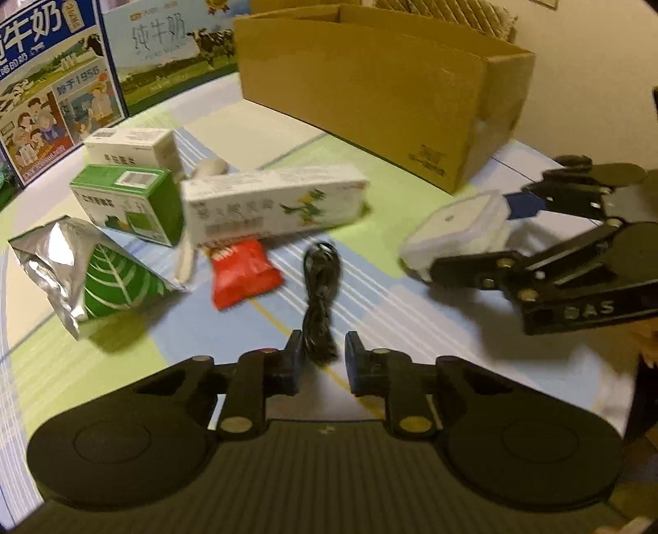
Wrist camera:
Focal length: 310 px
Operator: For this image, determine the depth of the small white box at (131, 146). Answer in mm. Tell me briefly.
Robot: About 198 millimeters.
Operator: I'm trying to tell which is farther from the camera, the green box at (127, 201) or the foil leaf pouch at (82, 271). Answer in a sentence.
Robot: The green box is farther.
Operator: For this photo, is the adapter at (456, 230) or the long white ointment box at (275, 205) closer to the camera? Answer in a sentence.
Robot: It's the adapter.
